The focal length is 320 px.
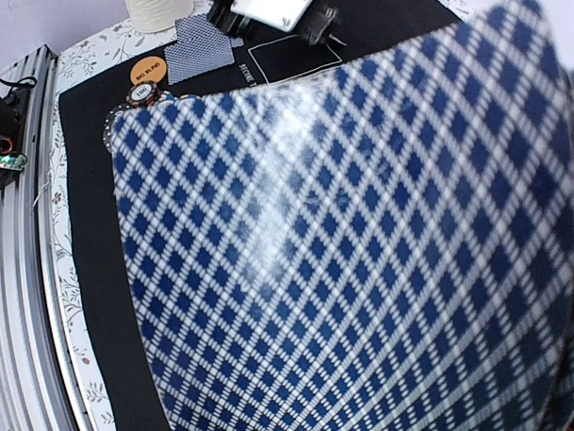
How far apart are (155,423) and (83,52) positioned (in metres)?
0.523

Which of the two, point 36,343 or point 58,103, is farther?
point 58,103

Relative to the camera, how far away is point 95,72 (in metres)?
0.377

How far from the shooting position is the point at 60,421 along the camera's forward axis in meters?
0.211

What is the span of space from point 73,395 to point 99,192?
0.205 m

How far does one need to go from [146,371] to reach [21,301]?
0.173m

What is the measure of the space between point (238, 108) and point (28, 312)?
0.350 meters

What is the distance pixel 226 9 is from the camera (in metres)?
0.245

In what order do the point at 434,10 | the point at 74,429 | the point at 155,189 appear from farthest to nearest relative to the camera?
the point at 434,10 > the point at 74,429 > the point at 155,189

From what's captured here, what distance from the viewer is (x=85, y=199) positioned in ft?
0.956

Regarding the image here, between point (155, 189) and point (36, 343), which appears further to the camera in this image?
point (36, 343)

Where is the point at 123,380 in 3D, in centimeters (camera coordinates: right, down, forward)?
(-14.0, 13.9, 22.4)

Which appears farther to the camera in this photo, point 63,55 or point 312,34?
point 63,55

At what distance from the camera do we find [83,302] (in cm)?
25.1

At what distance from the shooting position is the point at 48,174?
31.3 cm

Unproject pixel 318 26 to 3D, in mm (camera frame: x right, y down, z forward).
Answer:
(23, -141, 212)

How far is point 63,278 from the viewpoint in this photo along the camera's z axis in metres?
0.262

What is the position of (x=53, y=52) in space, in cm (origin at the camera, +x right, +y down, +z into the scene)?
(-45.3, -31.4, 45.2)

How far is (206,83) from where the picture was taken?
0.344 metres

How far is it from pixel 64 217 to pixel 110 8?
405mm

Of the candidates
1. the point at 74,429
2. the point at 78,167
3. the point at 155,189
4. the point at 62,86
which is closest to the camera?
the point at 155,189

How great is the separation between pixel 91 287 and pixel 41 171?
0.604 ft

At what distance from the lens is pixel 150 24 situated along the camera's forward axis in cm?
38.2
